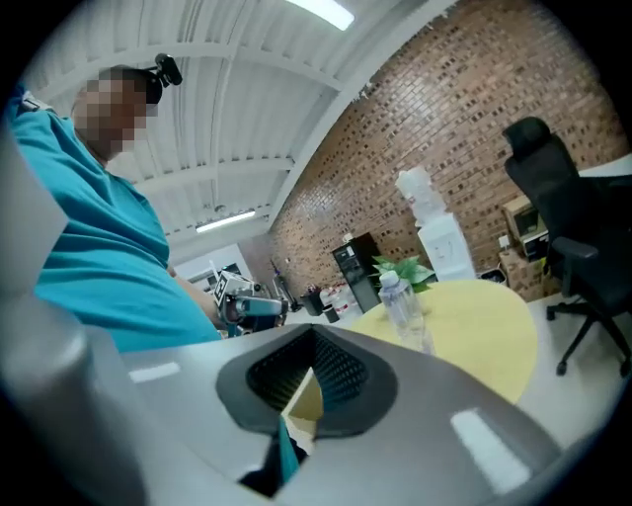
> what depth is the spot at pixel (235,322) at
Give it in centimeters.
26 cm
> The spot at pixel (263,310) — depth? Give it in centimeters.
25 cm
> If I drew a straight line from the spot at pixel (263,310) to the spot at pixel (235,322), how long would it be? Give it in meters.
0.08 m
